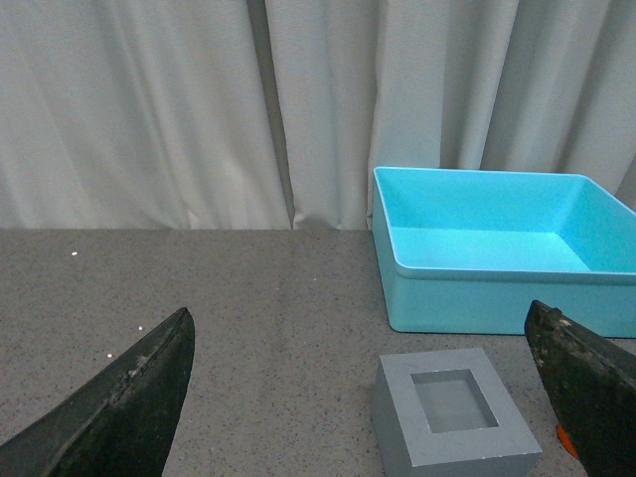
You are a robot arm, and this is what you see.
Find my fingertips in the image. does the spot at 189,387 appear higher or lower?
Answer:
The spot at 189,387 is lower in the image.
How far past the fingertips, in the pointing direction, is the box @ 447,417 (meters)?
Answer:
0.112 meters from the fingertips.
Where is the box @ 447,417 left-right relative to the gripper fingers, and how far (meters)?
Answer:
Roughly 0.088 meters to the right for the box @ 447,417.
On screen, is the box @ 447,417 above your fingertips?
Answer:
No.
